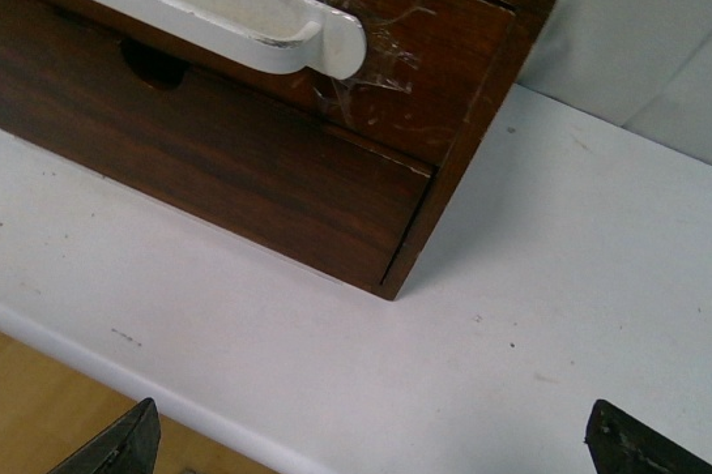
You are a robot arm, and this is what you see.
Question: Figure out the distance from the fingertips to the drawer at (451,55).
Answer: It measures 17.8 cm.

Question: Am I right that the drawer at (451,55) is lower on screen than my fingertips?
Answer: No.

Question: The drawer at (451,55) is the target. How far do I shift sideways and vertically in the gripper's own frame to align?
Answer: Move the gripper 4.7 cm to the right and 4.8 cm up.

